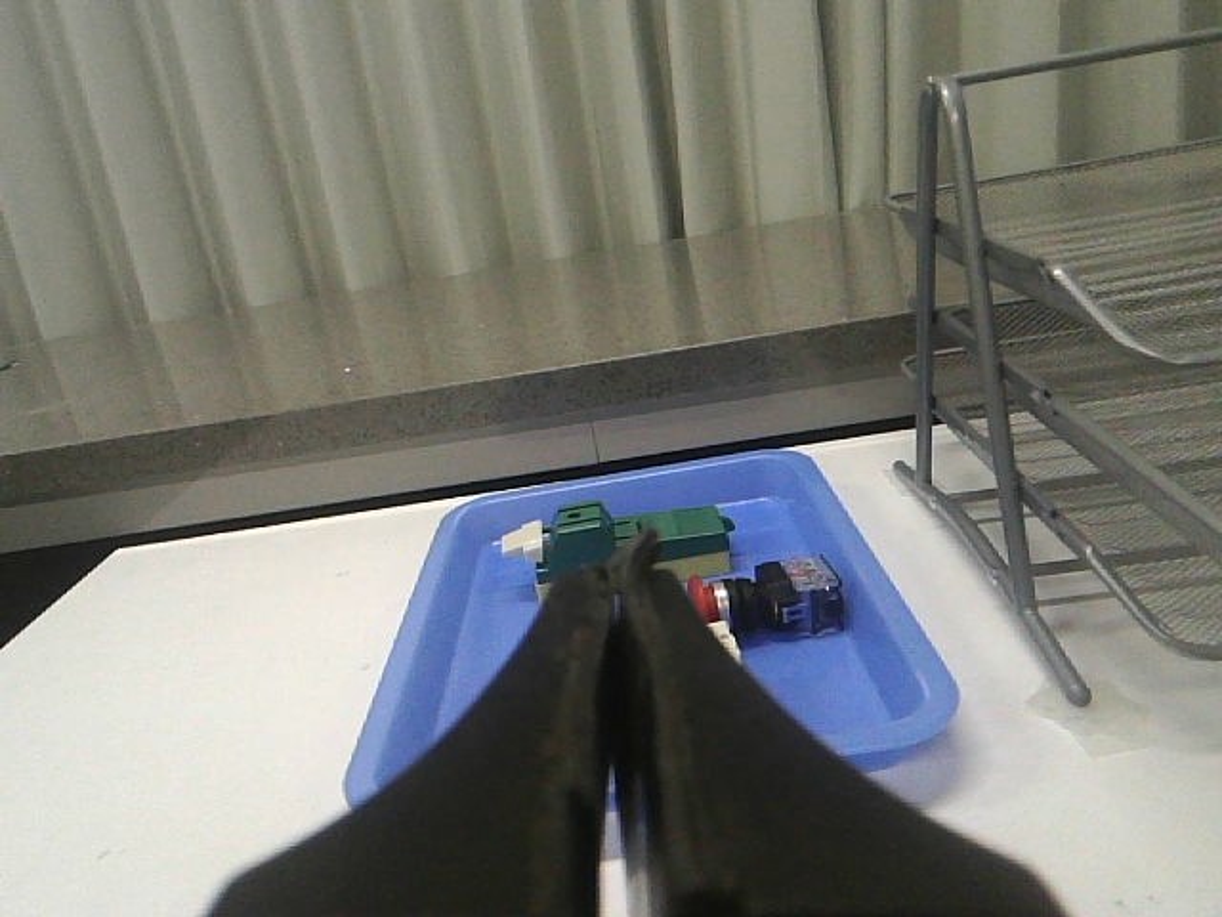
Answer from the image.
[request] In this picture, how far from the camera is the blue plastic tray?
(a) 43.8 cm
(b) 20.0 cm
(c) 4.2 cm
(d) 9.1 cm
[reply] a
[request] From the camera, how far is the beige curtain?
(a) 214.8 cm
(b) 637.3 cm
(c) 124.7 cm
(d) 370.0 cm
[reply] c
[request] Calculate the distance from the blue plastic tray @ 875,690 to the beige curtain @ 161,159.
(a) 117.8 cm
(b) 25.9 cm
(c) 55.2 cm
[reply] a
